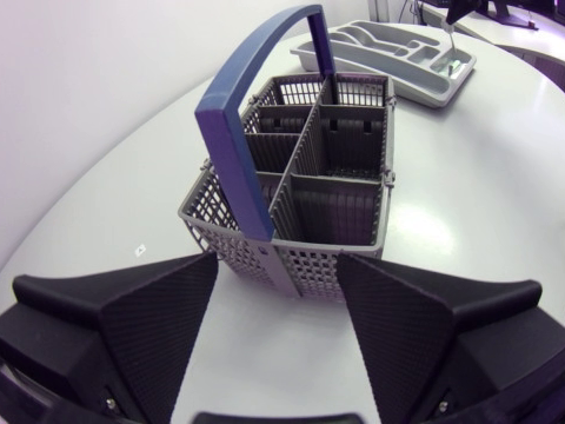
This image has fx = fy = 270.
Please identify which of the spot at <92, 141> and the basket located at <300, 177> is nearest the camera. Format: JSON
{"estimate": "basket located at <300, 177>"}
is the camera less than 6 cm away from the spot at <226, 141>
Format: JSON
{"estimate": false}
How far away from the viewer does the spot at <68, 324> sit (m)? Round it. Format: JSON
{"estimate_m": 0.04}
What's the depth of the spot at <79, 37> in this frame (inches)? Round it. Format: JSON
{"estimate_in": 14}
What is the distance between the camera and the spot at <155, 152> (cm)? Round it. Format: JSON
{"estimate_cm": 48}
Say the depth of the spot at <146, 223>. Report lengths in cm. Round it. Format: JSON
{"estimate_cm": 37}
